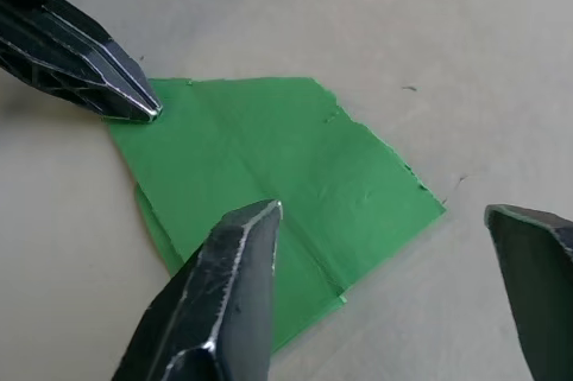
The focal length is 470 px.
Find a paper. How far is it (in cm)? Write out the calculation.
Pixel: (234, 144)
Edge pixels: (166, 266), (340, 108)
Span in pixels = sqrt((340 - 166)^2 + (266 - 108)^2) = 235 px
True span ≈ 8.0 cm
Depth = focal length * true span / span in pixels = 470 * 8.0 / 235 = 16.0 cm
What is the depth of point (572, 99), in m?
0.161
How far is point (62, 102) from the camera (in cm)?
18.7
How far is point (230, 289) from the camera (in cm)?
6.6
